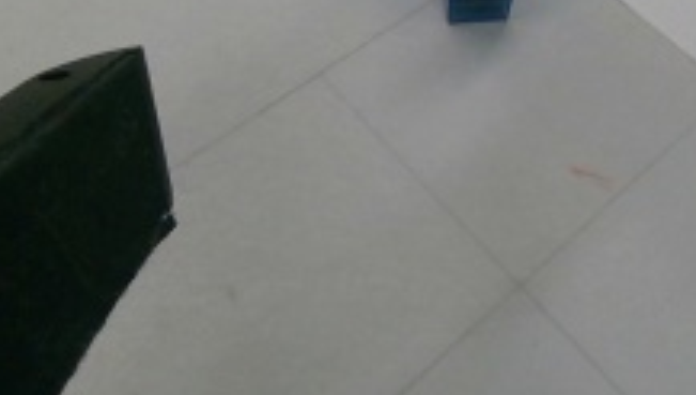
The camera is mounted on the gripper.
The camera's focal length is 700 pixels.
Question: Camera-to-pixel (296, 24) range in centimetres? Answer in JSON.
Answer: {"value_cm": 23.2}

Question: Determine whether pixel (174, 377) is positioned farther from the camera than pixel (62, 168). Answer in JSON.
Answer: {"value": true}

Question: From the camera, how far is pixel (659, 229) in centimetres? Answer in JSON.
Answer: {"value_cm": 19.2}

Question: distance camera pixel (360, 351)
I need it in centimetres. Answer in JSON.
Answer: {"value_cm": 18.5}

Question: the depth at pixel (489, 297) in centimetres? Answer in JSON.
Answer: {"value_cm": 18.9}

